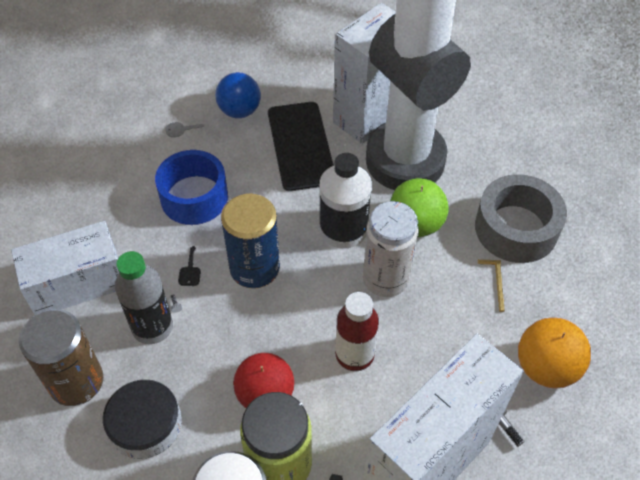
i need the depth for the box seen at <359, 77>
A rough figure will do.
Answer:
About 43 inches.
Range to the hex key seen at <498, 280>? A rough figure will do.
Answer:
About 41 inches.
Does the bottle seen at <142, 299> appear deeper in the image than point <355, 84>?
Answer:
No.
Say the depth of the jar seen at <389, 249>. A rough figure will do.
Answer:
About 37 inches.
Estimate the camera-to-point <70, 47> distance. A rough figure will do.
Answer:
About 51 inches.
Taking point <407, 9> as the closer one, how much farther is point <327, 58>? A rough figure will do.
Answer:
About 15 inches.
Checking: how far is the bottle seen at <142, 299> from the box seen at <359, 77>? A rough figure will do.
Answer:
About 16 inches.
